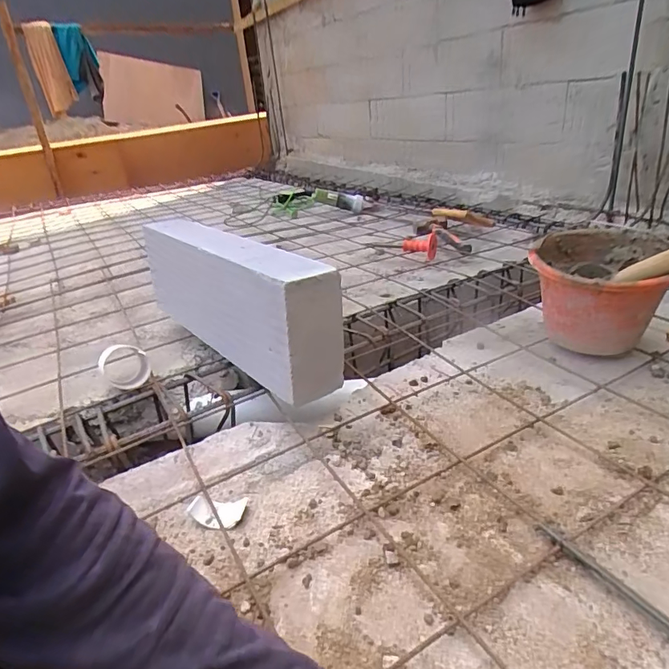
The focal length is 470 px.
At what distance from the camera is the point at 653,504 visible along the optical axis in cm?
55.9

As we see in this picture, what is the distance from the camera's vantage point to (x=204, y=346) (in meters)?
1.03

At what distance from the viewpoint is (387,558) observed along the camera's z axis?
52.2 centimetres

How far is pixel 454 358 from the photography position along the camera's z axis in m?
0.93

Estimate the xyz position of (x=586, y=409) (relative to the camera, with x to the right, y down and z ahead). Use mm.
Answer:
(396, 118, 743)

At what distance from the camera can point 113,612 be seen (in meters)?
0.24

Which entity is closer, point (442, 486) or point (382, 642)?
point (382, 642)

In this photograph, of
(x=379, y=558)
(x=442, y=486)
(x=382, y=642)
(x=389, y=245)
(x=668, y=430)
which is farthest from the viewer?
(x=389, y=245)

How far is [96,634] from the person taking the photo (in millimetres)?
233

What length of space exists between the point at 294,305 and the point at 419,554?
1.150 ft

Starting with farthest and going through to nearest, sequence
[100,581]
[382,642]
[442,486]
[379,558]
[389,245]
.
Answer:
1. [389,245]
2. [442,486]
3. [379,558]
4. [382,642]
5. [100,581]

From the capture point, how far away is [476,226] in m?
1.80

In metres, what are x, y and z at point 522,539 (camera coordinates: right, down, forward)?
(0.210, 0.229, 0.530)

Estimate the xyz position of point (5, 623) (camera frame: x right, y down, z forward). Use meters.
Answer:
(-0.155, 0.136, 0.223)

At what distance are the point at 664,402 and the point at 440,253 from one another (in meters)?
0.84

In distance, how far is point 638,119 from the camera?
1.71m

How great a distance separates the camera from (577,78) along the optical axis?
6.762 ft

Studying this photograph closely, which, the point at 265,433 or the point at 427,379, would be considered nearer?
the point at 265,433

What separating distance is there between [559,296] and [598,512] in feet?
1.32

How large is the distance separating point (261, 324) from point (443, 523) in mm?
384

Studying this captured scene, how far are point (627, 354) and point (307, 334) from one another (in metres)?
0.59

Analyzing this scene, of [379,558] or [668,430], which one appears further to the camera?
[668,430]

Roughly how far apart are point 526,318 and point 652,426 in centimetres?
42.7
